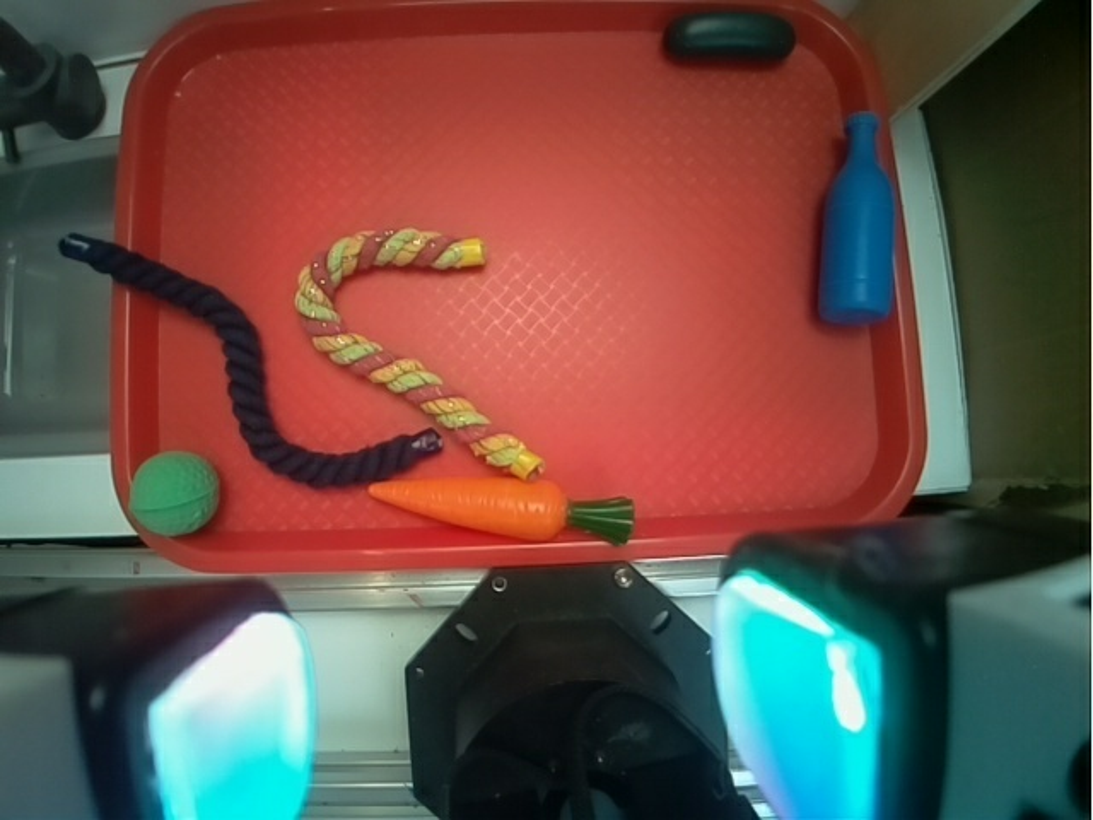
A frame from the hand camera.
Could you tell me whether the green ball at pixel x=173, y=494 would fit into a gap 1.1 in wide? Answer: No.
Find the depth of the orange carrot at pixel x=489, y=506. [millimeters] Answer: Estimated at 275 mm.
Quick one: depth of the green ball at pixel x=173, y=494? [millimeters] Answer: Close to 267 mm.
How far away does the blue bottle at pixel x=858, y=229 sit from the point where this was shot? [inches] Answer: Its depth is about 11.0 in.
